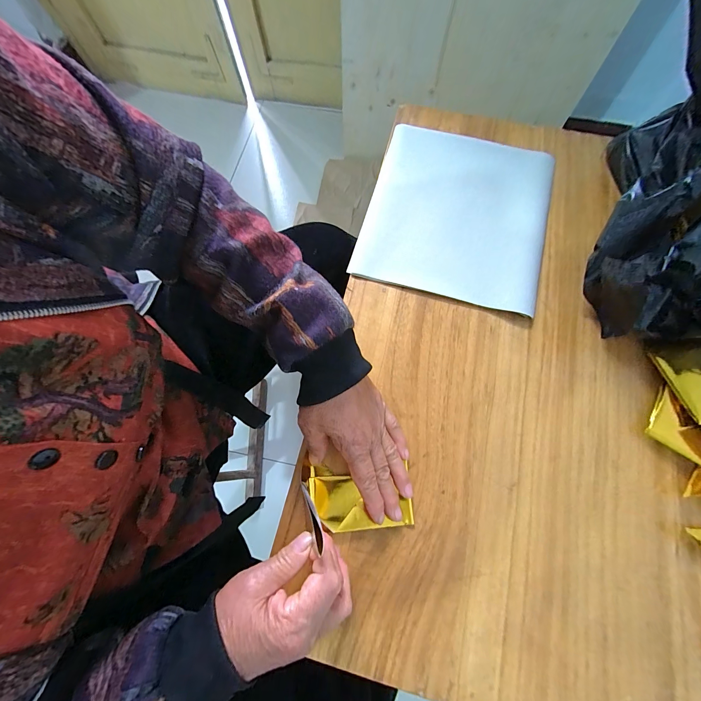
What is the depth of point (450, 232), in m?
0.40
